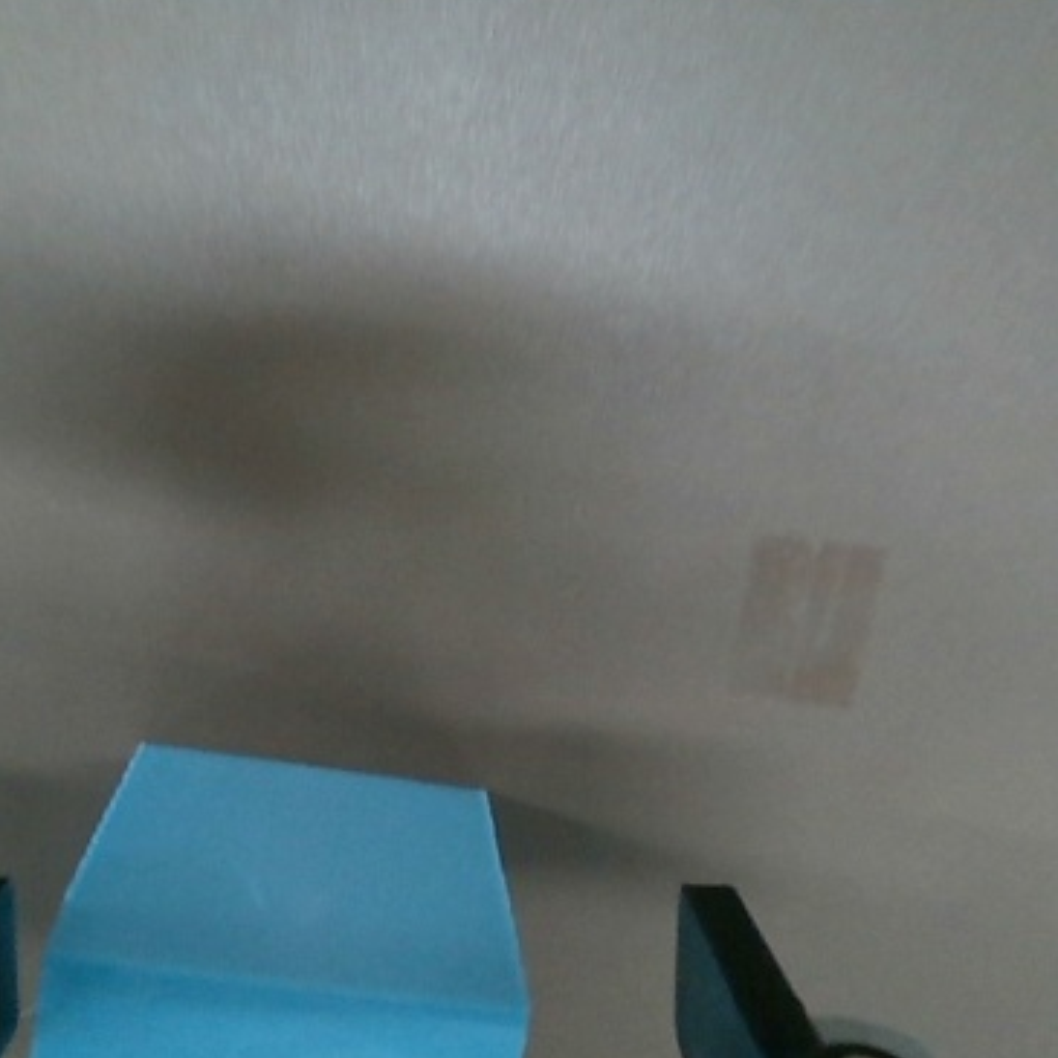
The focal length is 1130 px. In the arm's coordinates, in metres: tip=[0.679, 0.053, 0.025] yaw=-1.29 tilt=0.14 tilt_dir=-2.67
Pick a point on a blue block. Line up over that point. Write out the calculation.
Blue block: at (285, 957)
Where the gripper would land: (350, 903)
Gap right in the image ≈ -0.007 m
Gap up in the image ≈ 0.004 m
Image right, in the arm's axes = (cos(yaw), sin(yaw)) = (cos(-1.29), sin(-1.29)) = (0.277, -0.961)
Image up, in the arm's axes = (-sin(yaw), cos(yaw)) = (0.961, 0.277)
Move = gap right × image right + gap up × image up = -0.007 × (0.277, -0.961) + 0.004 × (0.961, 0.277) = (0.002, 0.008) m
Goal = tip + move = (0.679, 0.053) + (0.002, 0.008) = (0.681, 0.061) m
Length of the move = √(0.002² + 0.008²) = 0.008 m
Lined up to begin with (within 0.02 m)? 0.008 < 0.02, so yes
